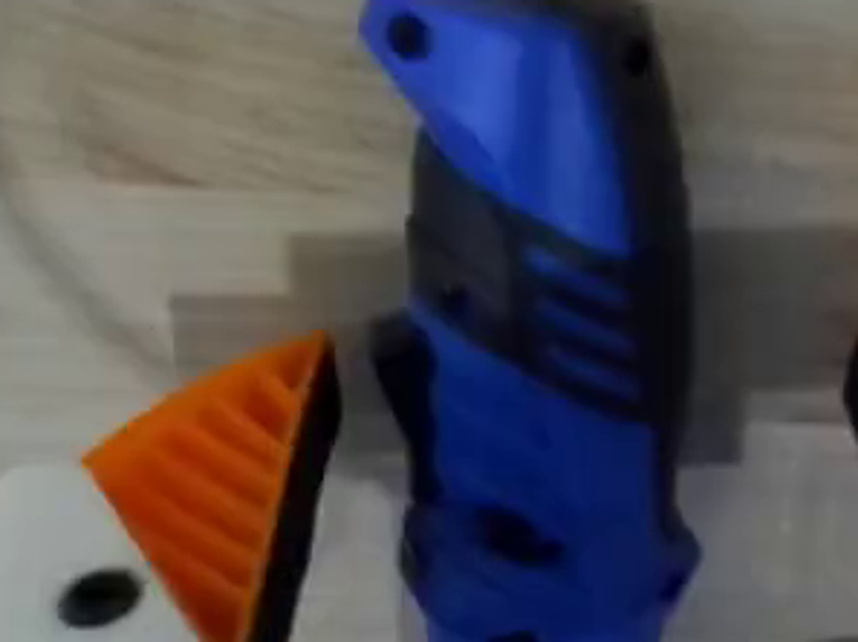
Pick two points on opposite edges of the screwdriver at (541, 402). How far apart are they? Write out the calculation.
Physical size ≈ 5.1 cm
Endpoints: (390, 408), (687, 398)
Size in the image = √((687 - 390)² + (408 - 398)²) = 297 px
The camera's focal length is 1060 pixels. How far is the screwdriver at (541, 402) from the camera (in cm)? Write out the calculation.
Depth = focal length · physical size / size in the image = 1060 · 5.1 / 297 = 18.2 cm
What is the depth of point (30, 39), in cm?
18.0
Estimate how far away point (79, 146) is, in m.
0.19
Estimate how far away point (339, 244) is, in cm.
19.9
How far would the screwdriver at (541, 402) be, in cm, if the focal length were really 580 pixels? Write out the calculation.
Depth = focal length · physical size / size in the image = 580 · 5.1 / 297 = 10.0 cm
